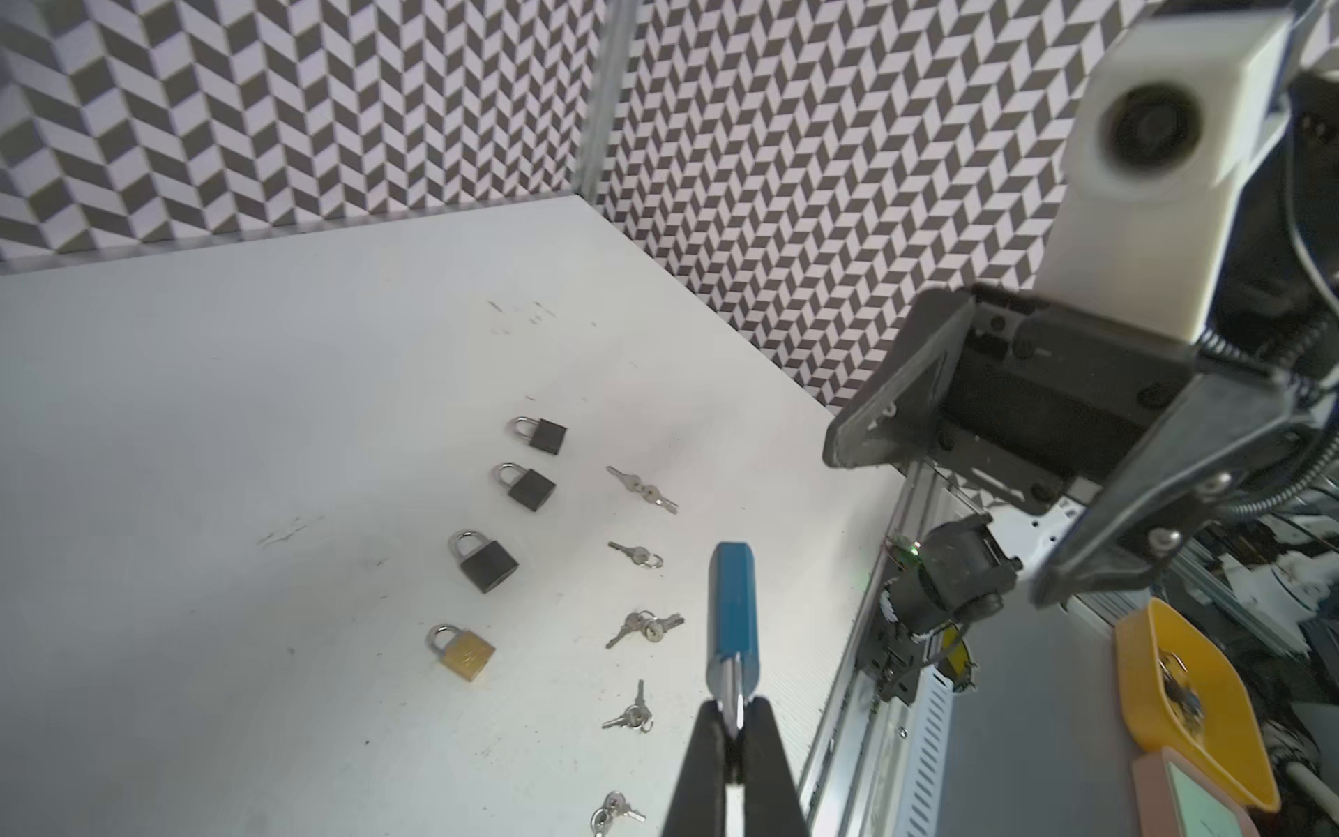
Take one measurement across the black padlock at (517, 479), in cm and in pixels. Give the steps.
True span ≈ 5.7 cm
Opposite edges: (497, 466), (546, 499)
Span in the image = sqrt((546 - 497)^2 + (499 - 466)^2) = 59 px
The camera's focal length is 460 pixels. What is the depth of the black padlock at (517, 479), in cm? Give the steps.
Depth = focal length * true span / span in the image = 460 * 5.7 / 59 = 44.4 cm
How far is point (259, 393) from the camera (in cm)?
38.0
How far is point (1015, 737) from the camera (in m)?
0.52
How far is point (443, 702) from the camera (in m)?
0.32
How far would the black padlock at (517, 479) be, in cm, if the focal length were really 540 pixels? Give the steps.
Depth = focal length * true span / span in the image = 540 * 5.7 / 59 = 52.2 cm
